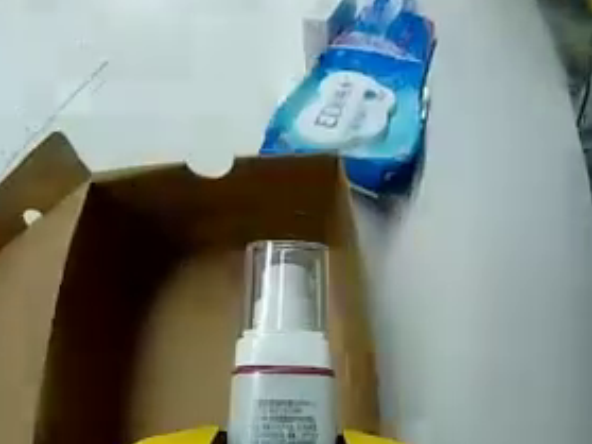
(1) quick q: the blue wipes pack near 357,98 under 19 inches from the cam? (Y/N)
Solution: Y
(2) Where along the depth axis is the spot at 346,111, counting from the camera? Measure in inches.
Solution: 14.4 inches
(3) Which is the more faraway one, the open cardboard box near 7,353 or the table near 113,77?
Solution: The table
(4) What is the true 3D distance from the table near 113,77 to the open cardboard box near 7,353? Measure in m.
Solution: 0.376 metres
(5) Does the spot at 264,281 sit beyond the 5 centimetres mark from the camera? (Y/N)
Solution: Y
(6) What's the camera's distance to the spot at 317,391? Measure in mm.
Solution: 104 millimetres
